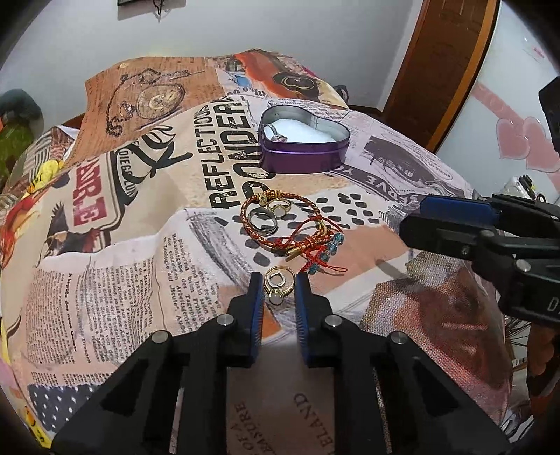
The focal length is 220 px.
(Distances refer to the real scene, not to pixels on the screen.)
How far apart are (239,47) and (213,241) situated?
145.4 centimetres

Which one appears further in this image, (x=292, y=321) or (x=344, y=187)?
(x=344, y=187)

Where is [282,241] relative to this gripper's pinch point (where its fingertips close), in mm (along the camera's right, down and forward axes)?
(2, -24, 9)

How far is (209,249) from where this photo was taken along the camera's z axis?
4.87 inches

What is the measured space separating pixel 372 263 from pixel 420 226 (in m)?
0.05

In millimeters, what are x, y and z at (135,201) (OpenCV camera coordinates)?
(-129, -21, 160)

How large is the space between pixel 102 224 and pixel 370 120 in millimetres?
402

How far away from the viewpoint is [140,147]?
8.41 inches

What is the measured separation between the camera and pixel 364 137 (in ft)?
0.90

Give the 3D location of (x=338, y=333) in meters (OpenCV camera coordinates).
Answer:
(0.022, 0.040, 0.071)

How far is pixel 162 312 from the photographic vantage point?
9.6 cm

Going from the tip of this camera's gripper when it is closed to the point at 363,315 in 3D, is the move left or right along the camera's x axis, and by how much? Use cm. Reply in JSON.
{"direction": "right", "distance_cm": 4.5}

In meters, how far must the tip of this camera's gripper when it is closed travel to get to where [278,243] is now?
0.02

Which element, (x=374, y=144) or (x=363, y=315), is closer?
(x=363, y=315)

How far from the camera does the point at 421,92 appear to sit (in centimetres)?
131.3

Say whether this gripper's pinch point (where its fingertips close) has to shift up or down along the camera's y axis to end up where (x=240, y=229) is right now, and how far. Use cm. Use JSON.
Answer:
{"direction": "up", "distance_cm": 3.2}

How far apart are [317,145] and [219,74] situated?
0.46 m

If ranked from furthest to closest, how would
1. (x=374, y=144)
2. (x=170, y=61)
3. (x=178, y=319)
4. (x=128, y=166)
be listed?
(x=170, y=61), (x=374, y=144), (x=128, y=166), (x=178, y=319)

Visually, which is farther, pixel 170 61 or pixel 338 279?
pixel 170 61

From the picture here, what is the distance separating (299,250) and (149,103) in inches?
20.17

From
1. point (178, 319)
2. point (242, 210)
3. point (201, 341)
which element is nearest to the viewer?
point (201, 341)

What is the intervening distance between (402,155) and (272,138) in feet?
0.62

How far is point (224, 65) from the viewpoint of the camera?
57.6 cm

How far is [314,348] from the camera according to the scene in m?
0.07

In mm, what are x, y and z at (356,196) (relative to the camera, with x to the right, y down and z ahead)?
(69, -26, 187)

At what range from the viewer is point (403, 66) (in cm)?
135.0

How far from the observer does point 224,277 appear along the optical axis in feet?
0.38
